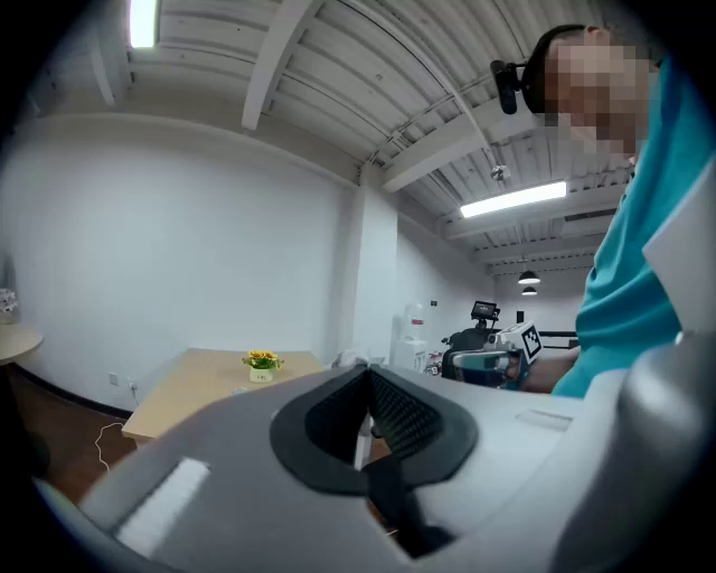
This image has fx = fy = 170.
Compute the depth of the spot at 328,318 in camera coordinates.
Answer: 1557 mm
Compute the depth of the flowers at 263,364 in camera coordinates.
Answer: 742 mm
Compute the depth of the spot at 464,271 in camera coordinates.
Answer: 3525 mm
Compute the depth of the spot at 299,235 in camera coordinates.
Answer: 1403 mm
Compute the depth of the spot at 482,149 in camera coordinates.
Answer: 1231 mm
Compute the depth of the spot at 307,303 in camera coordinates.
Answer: 1439 mm
